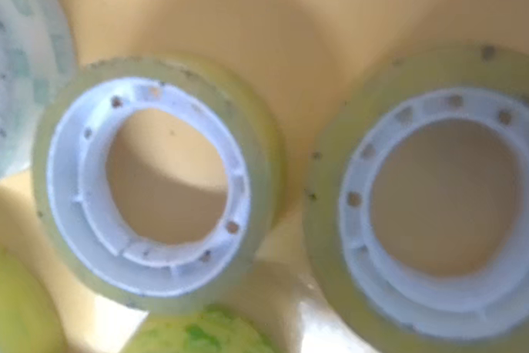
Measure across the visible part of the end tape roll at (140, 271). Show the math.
True span: about 3.7 cm
Opposite edges: (158, 57), (158, 311)
Span in the image = 311 - 57 = 254 px
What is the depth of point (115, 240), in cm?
8.8
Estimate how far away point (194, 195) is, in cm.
9.4
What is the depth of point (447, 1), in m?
0.08
